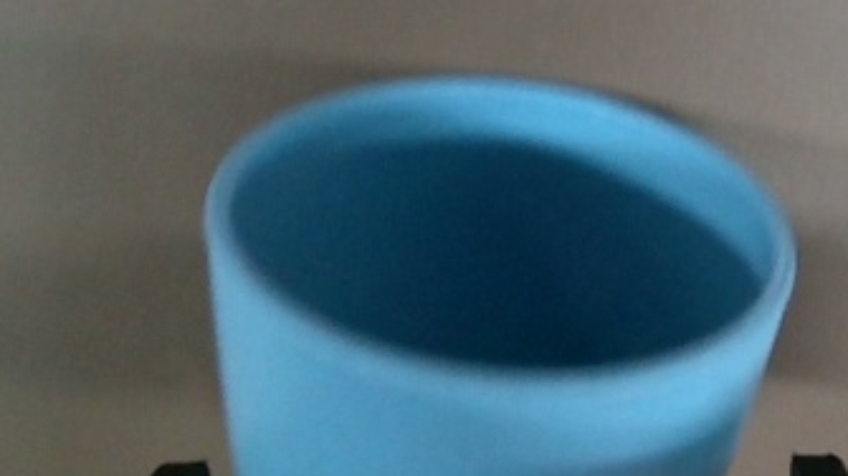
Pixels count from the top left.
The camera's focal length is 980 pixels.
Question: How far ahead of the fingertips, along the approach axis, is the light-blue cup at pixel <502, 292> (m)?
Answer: 0.015 m

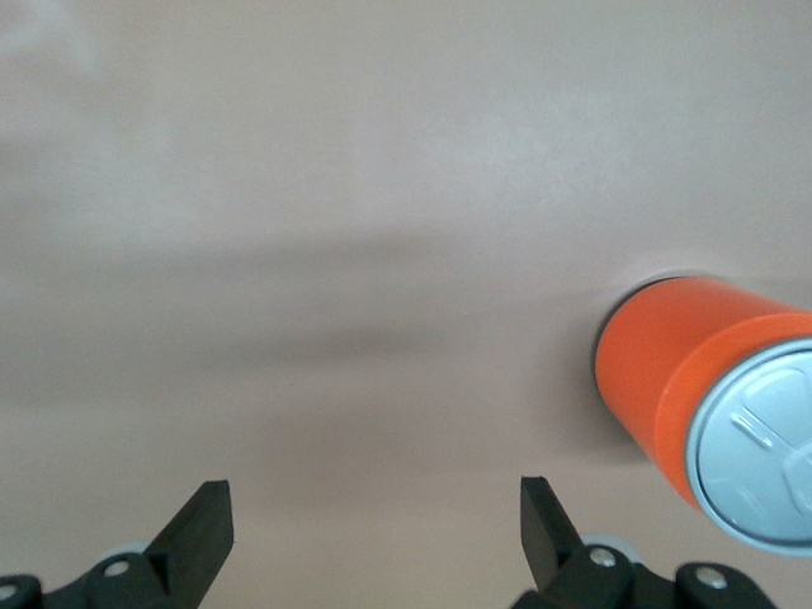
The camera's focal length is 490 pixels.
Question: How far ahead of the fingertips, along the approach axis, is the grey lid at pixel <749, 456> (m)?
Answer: 0.165 m

